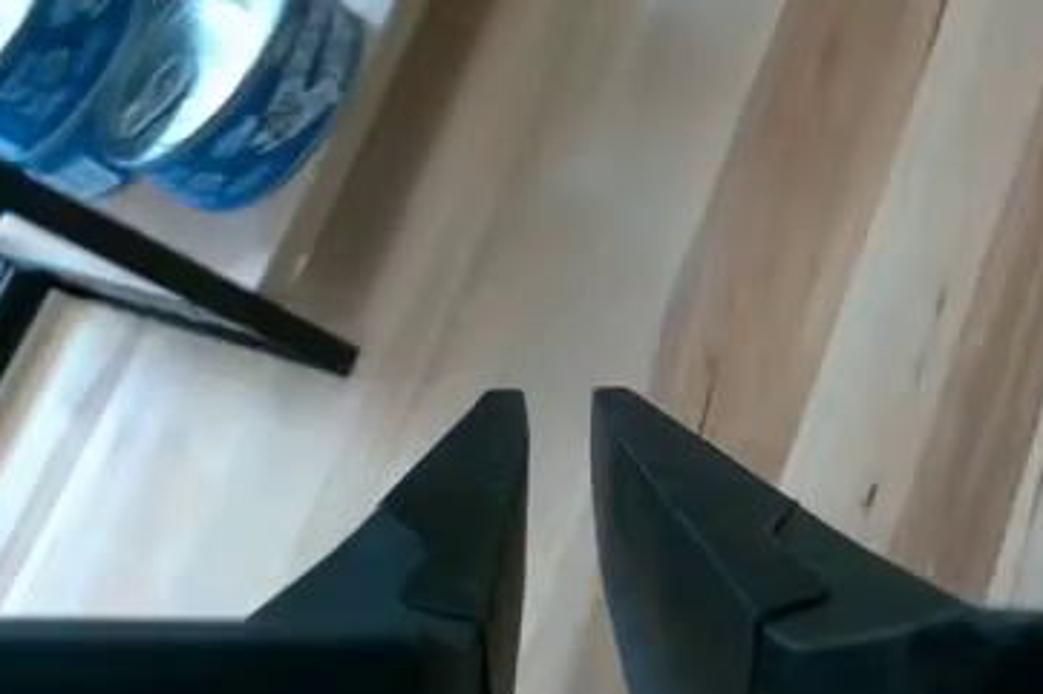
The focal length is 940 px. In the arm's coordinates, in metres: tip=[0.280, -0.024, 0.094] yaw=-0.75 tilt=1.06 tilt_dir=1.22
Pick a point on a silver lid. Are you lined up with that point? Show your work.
Silver lid: at (217, 24)
Where the gripper would land if lowered vertically: (843, 621)
Offset right in the picture ~ -0.129 m
Offset up in the picture ~ 0.176 m
Picture right, in the arm's axes = (cos(yaw), sin(yaw)) = (cos(-0.75), sin(-0.75)) = (0.732, -0.682)
Picture up, in the arm's axes = (-sin(yaw), cos(yaw)) = (0.682, 0.732)
Move = offset right * picture right + offset up * picture up = -0.129 * (0.732, -0.682) + 0.176 * (0.682, 0.732) = (0.026, 0.217) m
Target = tip + move = (0.280, -0.024) + (0.026, 0.217) = (0.306, 0.193) m
Distance to move = sqrt(0.026**2 + 0.217**2) = 0.219 m
Lined up (within 0.02 m)? 0.219 >= 0.02, so no
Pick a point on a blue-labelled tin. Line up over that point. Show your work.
Blue-labelled tin: at (217, 119)
Where the gripper would land if lowered vertically: (843, 621)
Offset right in the picture ~ -0.121 m
Offset up in the picture ~ 0.134 m
Picture right, in the arm's axes = (cos(yaw), sin(yaw)) = (cos(-0.75), sin(-0.75)) = (0.732, -0.682)
Picture up, in the arm's axes = (-sin(yaw), cos(yaw)) = (0.682, 0.732)
Move = offset right * picture right + offset up * picture up = -0.121 * (0.732, -0.682) + 0.134 * (0.682, 0.732) = (0.003, 0.181) m
Target = tip + move = (0.280, -0.024) + (0.003, 0.181) = (0.283, 0.157) m
Distance to move = sqrt(0.003**2 + 0.181**2) = 0.181 m
Lined up to begin with (within 0.02 m)? 0.181 >= 0.02, so no
